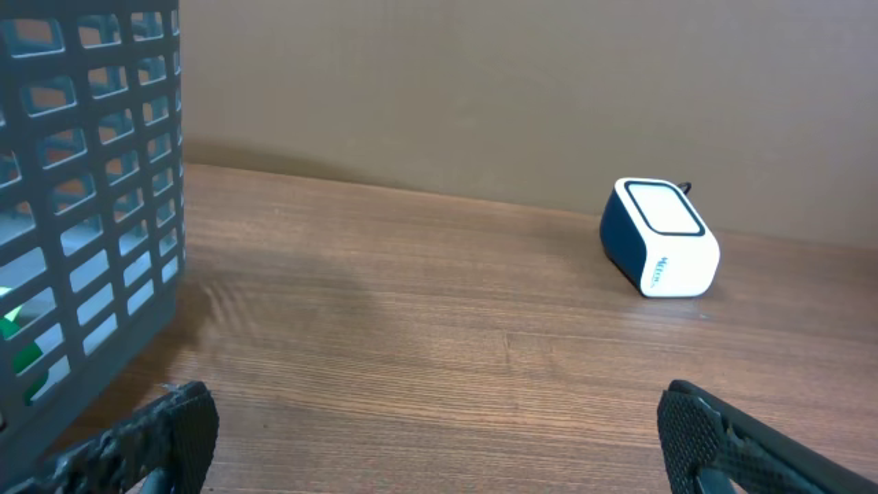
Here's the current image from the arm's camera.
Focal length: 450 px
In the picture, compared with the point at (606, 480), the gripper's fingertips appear higher.
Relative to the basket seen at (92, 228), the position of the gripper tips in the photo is lower.
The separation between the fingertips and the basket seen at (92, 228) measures 24 cm.
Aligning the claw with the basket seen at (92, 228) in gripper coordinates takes 18 cm left and 2 cm down.
